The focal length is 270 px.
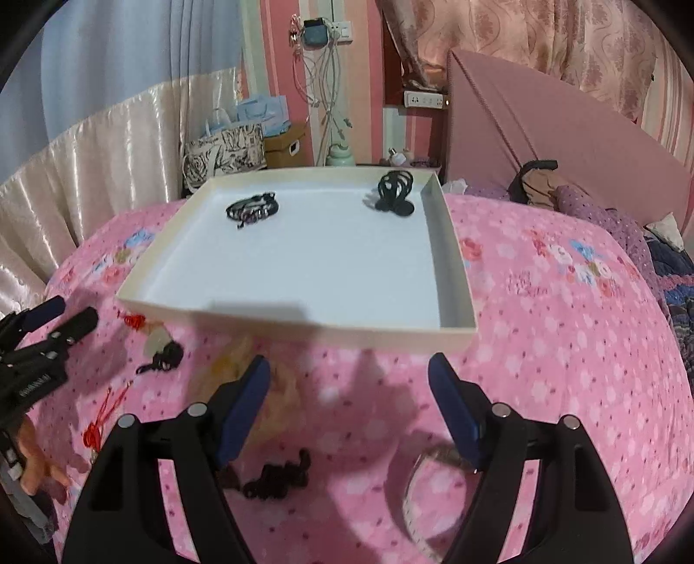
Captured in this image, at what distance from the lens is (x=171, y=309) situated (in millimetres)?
192

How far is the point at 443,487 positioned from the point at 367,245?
8.95 inches

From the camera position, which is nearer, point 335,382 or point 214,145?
point 335,382

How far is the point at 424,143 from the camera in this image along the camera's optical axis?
946 mm

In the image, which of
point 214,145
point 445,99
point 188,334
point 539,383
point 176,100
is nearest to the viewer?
point 539,383

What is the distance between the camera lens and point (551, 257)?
0.780ft

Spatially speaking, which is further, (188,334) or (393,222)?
(393,222)

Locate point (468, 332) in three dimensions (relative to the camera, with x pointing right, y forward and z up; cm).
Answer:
(8.0, 16.3, -3.1)

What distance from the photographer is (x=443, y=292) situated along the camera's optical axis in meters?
0.225

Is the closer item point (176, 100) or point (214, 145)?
point (176, 100)

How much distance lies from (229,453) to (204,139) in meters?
0.786

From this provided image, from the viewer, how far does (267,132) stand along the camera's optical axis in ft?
2.470

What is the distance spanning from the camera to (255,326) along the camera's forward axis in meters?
0.188

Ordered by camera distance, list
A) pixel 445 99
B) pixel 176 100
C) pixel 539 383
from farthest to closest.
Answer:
pixel 445 99
pixel 176 100
pixel 539 383

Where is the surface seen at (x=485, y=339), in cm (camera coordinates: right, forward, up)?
(11.0, 19.0, -4.4)

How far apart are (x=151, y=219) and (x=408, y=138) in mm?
951

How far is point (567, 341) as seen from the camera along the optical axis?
172mm

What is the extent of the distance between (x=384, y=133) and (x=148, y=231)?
3.044ft

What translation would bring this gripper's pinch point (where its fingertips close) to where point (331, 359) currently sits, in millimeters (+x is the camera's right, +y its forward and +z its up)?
(-13, 63, -19)

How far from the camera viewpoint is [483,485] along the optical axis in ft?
0.145

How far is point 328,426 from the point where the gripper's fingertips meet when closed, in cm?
6.4

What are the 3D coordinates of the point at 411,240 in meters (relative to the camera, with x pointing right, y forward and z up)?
(0.068, 0.275, 0.047)

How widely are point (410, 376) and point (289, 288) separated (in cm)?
13.0

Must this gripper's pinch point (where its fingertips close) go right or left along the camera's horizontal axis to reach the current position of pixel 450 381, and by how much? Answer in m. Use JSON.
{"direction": "right", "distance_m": 0.037}

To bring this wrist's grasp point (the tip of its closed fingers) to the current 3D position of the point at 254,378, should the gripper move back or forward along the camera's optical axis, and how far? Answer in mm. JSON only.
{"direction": "back", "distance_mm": 35}

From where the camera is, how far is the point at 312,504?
120mm

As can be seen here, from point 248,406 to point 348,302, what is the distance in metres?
0.149
